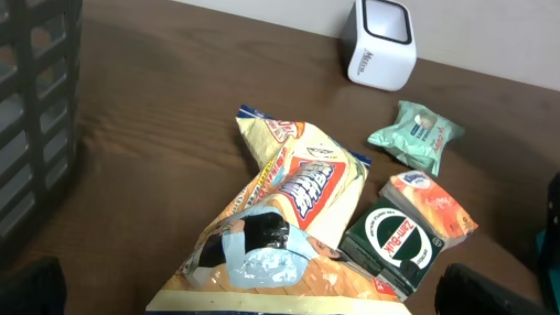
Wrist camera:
Distance, pixel x=141, y=246 to pixel x=532, y=118? Measure in centimeters. Digits only.
61.0
In this picture, how far from the camera is the mint-green packet seen at x=415, y=134? Measure in centimeters. Digits only. (Use can't see it if it's out of view.)
38.8
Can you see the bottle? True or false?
False.
If I drew a straight line from pixel x=226, y=84 to the chip bag seen at x=286, y=235, how long would it be? Measure in centimeters. Digits only. (Use can't see it if it's out of view.)
26.7
At which pixel can you see the dark green box, and how far away, in centimeters? (Use can't see it if it's out of view.)
x=399, y=243, 28.3 cm
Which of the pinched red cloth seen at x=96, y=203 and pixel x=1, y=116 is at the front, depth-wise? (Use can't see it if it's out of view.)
can't see it
